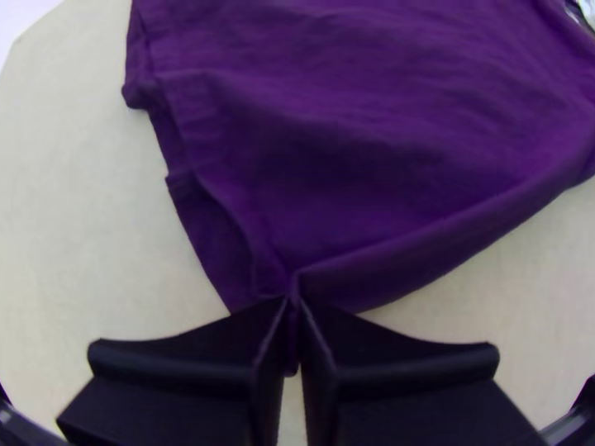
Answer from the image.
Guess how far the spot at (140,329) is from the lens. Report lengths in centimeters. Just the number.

12.0

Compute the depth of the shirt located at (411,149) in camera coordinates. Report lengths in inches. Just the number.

4.9

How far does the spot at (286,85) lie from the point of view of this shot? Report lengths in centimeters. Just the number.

13.9

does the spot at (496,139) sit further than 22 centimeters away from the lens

no

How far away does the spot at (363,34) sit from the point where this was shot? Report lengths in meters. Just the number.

0.146

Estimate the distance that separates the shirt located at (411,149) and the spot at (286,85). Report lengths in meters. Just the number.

0.073

